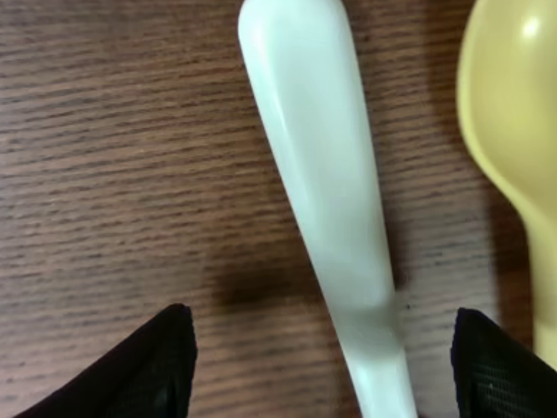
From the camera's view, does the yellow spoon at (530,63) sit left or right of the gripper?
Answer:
Right
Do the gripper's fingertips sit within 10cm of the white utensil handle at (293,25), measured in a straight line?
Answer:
Yes
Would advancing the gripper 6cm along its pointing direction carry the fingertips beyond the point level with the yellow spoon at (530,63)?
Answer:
Yes
